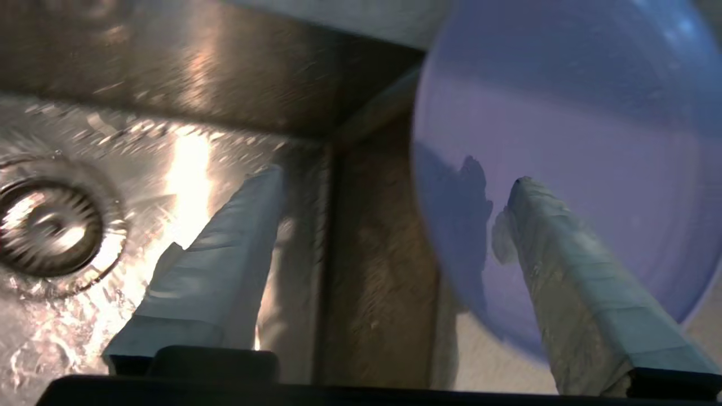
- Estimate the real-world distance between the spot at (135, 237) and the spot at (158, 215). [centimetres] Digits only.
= 3
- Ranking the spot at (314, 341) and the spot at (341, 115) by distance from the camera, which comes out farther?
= spot at (314, 341)
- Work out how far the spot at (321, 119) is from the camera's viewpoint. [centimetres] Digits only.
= 35
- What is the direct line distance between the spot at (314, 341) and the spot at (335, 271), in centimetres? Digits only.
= 9
